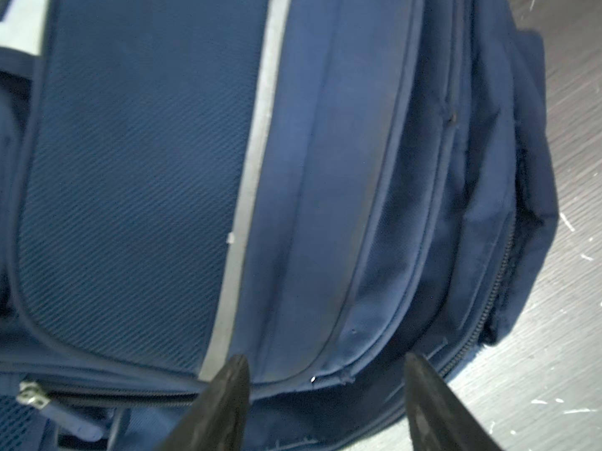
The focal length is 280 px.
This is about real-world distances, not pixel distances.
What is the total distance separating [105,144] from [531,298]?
253 mm

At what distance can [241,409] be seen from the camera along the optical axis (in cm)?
7.7

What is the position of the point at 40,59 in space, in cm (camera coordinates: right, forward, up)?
(-10.9, 12.5, 6.5)

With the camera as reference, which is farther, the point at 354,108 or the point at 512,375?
the point at 512,375

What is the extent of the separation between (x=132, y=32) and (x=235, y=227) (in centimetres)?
8.8

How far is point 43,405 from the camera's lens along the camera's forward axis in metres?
0.15

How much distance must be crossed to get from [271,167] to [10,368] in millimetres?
151

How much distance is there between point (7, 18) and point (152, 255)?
0.405 ft

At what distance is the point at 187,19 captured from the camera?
0.383 ft

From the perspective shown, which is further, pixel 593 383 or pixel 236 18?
pixel 593 383

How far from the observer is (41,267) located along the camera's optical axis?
0.13 metres

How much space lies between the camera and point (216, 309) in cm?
12.4

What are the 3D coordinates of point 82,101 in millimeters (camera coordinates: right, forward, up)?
(-91, 123, 48)

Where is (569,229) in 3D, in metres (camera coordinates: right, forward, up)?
(0.178, 0.173, -0.003)

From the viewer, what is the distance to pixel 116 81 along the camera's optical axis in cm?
12.2

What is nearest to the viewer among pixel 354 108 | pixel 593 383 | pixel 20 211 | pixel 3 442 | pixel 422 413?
pixel 422 413

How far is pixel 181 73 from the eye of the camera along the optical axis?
4.64 inches

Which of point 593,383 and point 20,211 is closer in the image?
point 20,211

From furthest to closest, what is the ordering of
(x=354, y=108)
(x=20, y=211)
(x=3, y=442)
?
(x=3, y=442) > (x=20, y=211) > (x=354, y=108)

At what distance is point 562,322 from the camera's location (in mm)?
176

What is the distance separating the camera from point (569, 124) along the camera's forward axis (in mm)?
171

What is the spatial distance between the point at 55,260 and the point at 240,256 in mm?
76
